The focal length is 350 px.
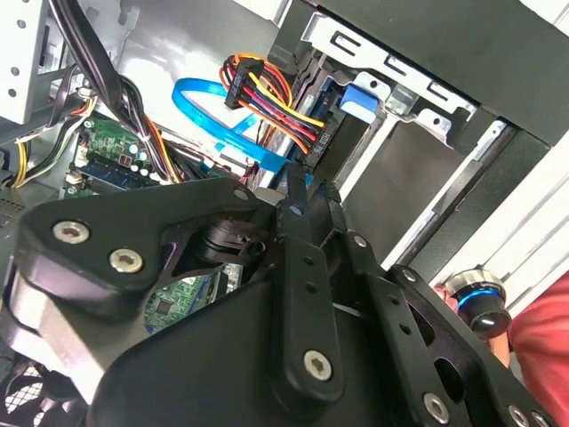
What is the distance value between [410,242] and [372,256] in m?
0.078

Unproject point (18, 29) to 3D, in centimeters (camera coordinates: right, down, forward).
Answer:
(-10.8, -7.4, 14.3)

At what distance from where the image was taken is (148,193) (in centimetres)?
8.9

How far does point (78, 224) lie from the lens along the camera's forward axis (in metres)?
0.070

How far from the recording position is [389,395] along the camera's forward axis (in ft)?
0.230

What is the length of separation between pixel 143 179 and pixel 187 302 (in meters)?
0.159

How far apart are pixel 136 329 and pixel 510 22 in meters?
0.165

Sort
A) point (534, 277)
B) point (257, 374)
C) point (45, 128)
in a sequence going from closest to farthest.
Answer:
1. point (257, 374)
2. point (45, 128)
3. point (534, 277)

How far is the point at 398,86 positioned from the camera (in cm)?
16.1

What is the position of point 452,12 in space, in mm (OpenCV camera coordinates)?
(64, -76, 132)

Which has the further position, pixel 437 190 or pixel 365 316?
pixel 437 190

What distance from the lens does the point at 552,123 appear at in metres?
0.151

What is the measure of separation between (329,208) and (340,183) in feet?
0.178

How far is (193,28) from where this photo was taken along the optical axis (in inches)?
11.29

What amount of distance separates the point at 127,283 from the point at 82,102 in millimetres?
268

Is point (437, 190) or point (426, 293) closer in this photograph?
point (426, 293)

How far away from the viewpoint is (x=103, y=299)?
2.52 inches

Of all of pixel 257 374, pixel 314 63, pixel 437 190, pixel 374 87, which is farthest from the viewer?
pixel 314 63

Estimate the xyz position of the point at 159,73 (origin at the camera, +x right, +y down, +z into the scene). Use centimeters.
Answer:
(-10.7, -12.0, 30.4)

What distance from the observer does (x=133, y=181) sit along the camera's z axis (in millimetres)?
320

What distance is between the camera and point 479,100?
0.483 ft

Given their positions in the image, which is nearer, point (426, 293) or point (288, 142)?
point (426, 293)

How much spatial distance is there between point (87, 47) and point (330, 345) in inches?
7.49
